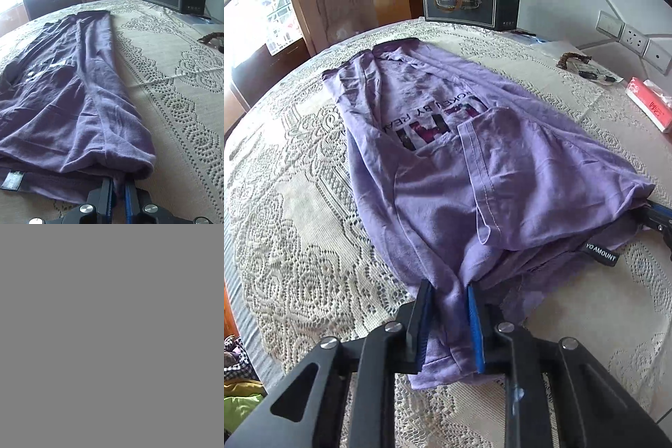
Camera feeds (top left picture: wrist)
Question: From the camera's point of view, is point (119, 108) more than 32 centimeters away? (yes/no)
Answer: no

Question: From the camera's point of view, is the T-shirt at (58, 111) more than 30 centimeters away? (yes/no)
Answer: no

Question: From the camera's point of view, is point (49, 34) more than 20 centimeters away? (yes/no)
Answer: yes

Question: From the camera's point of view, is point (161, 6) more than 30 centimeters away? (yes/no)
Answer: yes

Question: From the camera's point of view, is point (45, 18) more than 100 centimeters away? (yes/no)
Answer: no

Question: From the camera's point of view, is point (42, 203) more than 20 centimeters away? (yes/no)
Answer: no

